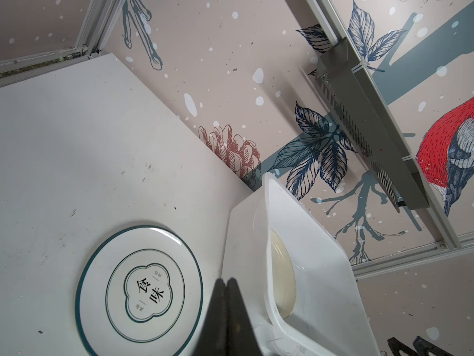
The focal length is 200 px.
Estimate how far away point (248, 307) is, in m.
0.317
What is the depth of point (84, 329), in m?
0.241
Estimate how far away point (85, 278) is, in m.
0.264
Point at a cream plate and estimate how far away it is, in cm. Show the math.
Pixel: (139, 288)
Edge pixels: (77, 290), (202, 290)
Size in the image = 202 − 77 = 125 px
Actual size ≈ 20.0 cm
Distance = focal length × actual size / size in the image = 200 × 20.0 / 125 = 32.0 cm
